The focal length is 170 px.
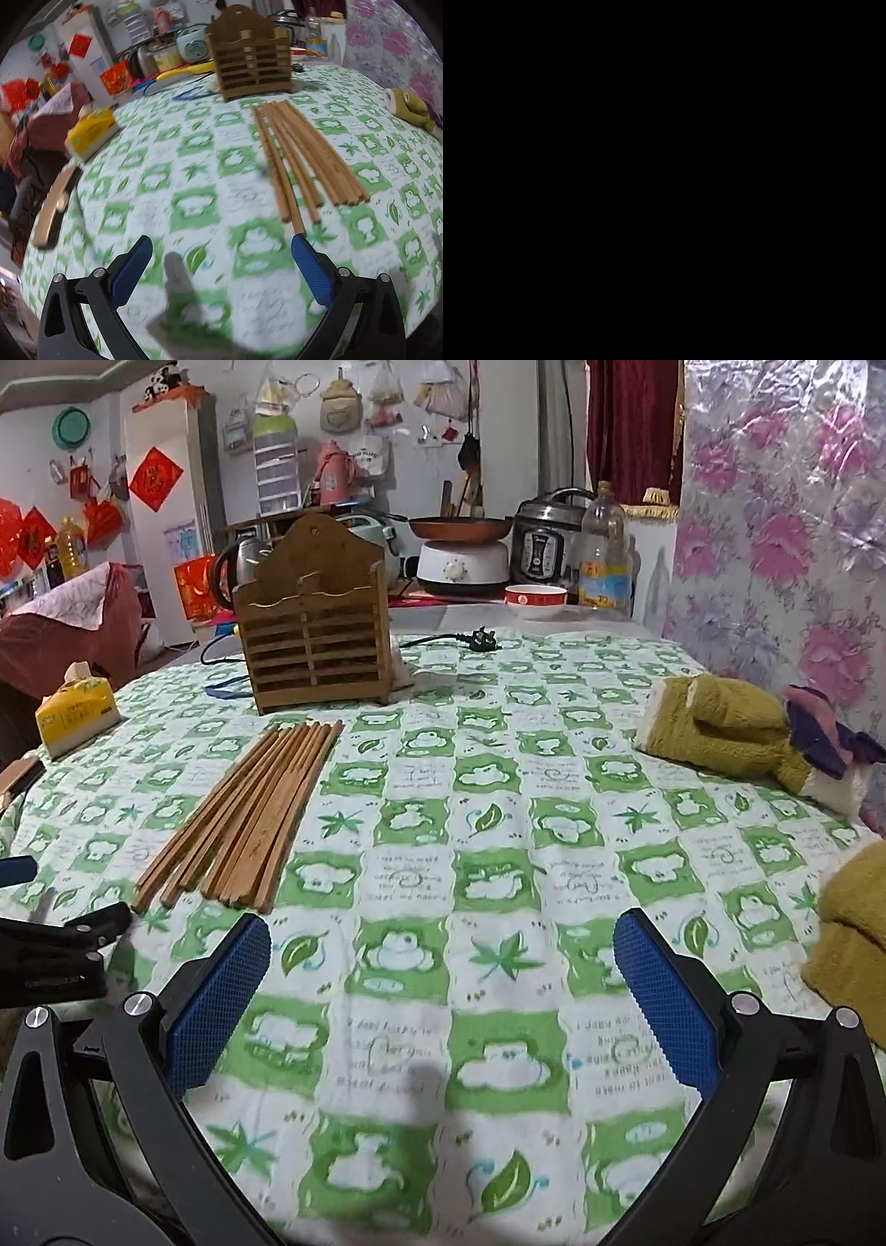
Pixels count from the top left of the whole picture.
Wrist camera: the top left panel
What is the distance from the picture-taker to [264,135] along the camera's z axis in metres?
0.197

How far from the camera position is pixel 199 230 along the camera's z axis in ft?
0.438

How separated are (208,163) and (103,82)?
213.0 cm

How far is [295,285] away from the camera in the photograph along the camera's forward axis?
0.301ft

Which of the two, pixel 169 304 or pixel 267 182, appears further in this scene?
pixel 267 182

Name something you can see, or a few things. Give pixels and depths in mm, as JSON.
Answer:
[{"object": "brown slatted wooden holder", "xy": [249, 53], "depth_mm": 220}]

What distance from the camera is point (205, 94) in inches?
12.90

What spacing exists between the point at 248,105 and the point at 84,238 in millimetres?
303

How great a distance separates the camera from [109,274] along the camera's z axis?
63mm

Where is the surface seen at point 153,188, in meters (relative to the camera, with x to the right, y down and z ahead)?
(-0.074, -0.001, 0.174)

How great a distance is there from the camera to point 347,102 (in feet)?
0.753

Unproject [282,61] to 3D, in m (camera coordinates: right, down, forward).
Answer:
(0.109, -0.233, 0.232)

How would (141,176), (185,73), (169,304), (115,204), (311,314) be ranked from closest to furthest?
1. (311,314)
2. (169,304)
3. (115,204)
4. (141,176)
5. (185,73)

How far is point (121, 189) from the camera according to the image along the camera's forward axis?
18.5cm

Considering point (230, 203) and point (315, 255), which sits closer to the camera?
point (315, 255)

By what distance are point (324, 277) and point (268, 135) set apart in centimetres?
17.1

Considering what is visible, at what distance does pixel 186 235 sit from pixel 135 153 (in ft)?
0.559

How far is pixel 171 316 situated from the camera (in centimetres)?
8.9
